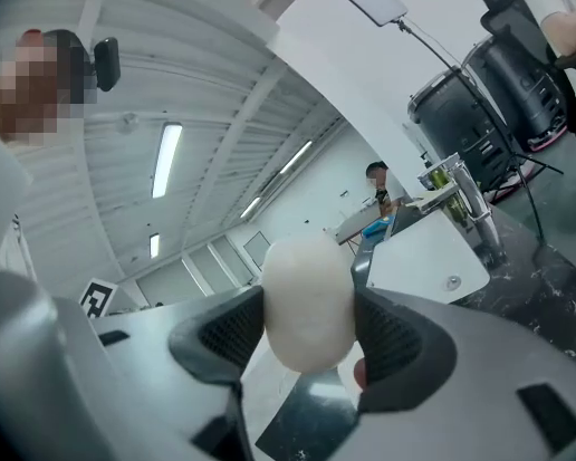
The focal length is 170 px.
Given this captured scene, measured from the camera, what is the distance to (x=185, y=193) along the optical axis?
3060 mm

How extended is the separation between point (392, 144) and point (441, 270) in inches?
41.33

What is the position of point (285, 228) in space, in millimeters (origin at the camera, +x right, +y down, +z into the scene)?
(-103, -75, 5988)

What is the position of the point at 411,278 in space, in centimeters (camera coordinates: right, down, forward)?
(31.9, 13.6, 37.5)

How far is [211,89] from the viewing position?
1.491 meters

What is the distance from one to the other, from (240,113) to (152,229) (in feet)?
9.878

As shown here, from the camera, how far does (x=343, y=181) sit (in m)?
4.507

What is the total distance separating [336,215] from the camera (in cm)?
495.9

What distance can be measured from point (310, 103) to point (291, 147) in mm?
1317

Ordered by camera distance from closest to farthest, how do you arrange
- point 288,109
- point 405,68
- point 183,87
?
point 405,68 < point 183,87 < point 288,109

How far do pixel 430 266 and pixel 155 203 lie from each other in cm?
358.5

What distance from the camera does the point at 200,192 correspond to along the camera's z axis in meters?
3.260

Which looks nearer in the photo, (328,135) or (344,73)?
(344,73)

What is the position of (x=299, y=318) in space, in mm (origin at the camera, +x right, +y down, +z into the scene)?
(6, 51, 94)

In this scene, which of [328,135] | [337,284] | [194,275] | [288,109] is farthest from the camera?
[194,275]

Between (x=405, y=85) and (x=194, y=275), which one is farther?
(x=194, y=275)

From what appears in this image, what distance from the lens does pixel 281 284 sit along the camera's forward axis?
99mm

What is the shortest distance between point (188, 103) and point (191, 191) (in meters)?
1.923

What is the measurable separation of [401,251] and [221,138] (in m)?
2.817

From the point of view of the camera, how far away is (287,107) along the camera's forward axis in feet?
8.438

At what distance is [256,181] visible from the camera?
4.574m

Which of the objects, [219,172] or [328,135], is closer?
[219,172]

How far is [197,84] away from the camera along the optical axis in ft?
4.324
